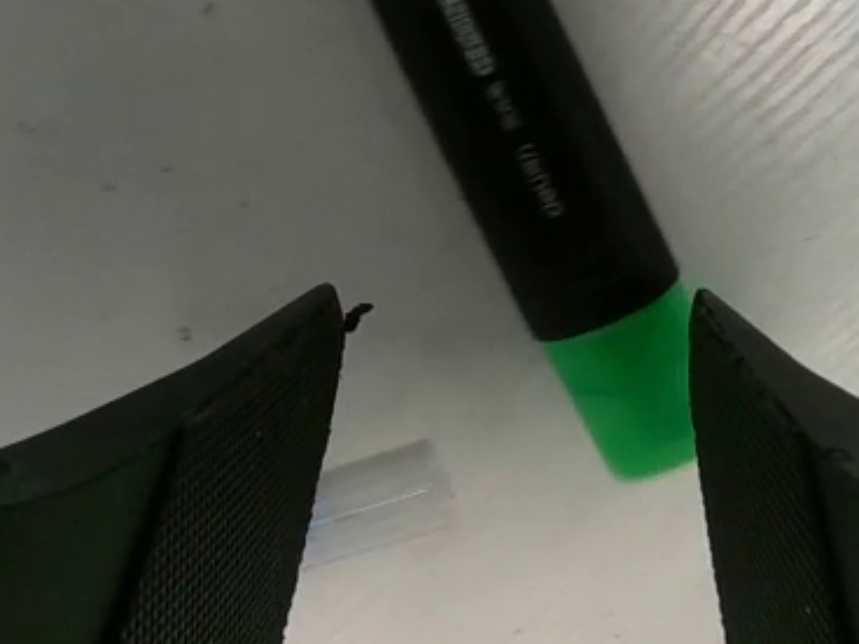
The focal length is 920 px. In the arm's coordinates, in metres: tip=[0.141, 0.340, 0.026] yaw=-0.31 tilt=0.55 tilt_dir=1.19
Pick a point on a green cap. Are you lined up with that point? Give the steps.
Green cap: at (624, 372)
Going straight down, the gripper lands at: (510, 306)
Error right in the image ≈ 0.018 m
Error up in the image ≈ -0.009 m
Image right, in the arm's axes = (cos(yaw), sin(yaw)) = (cos(-0.31), sin(-0.31)) = (0.952, -0.305)
Image up, in the arm's axes = (-sin(yaw), cos(yaw)) = (0.305, 0.952)
Move = error right · image right + error up · image up = 0.018 · (0.952, -0.305) + (-0.009) · (0.305, 0.952) = (0.014, -0.014) m
New position = tip + move = (0.141, 0.340) + (0.014, -0.014) = (0.155, 0.326) m
Length of the move = √(0.014² + (-0.014)²) = 0.01980 m
Lined up (within 0.02 m)? 0.01980 < 0.02, so yes
